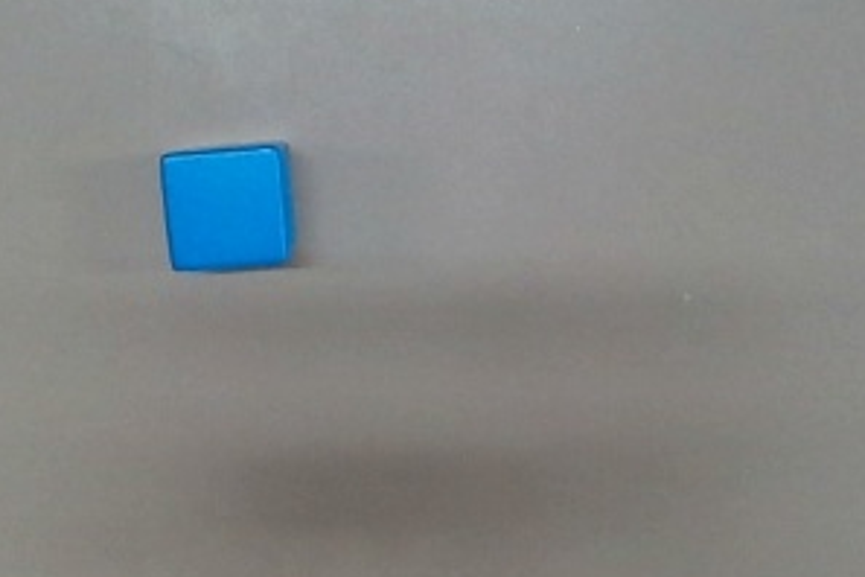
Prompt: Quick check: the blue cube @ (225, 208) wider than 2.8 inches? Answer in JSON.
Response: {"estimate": false}

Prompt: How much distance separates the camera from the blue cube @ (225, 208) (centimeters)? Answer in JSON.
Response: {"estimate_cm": 47.3}

